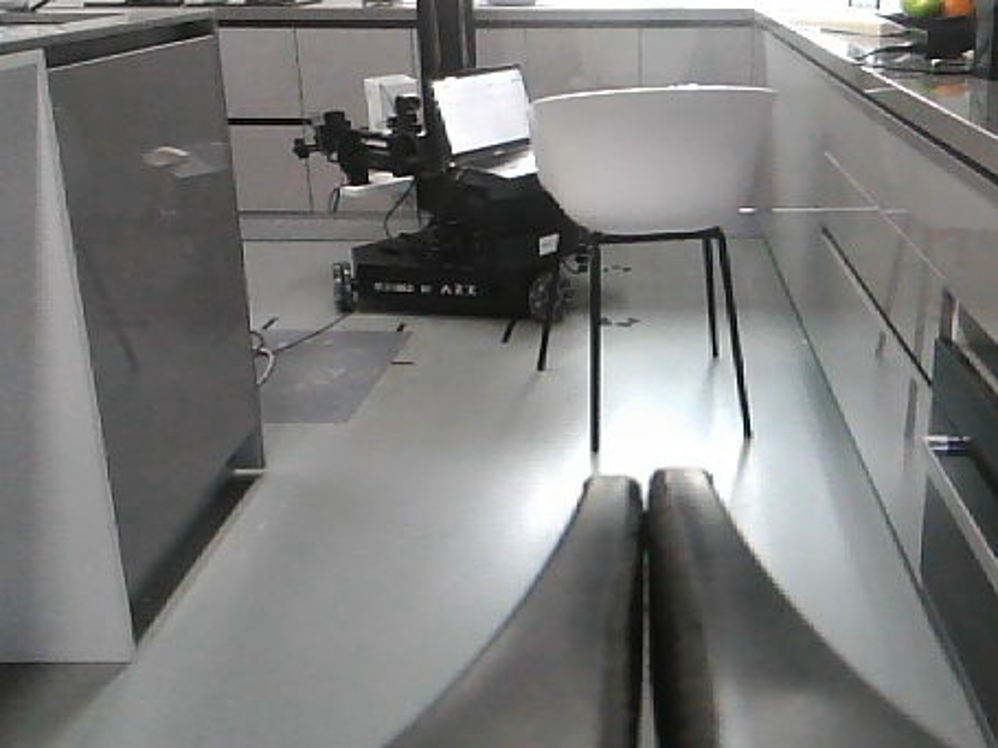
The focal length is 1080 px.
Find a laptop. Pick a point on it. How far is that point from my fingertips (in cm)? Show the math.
Where the fingertips would meet: pixel (643, 537), depth ≈ 12.0 cm
Laptop: pixel (483, 104), depth ≈ 313.9 cm
Ahead = object depth − fingertip depth = 313.9 − 12.0 = 301.9 cm
Right of the fingertips ≈ -45.6 cm
Down from the fingertips ≈ -50.4 cm
Distance = √(ahead² + right² + down²) = √(301.9² + (-45.6)² + (-50.4)²) = 309.5 cm
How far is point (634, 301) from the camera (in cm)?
332.6
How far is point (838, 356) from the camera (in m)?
2.299
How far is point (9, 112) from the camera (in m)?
1.392
